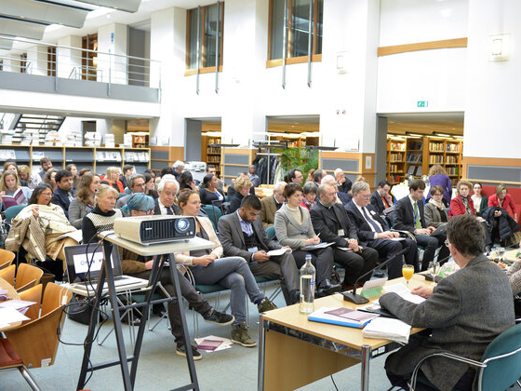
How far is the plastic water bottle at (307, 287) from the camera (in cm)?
303.5
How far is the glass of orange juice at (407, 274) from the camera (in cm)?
350.9
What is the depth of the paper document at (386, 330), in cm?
250.0
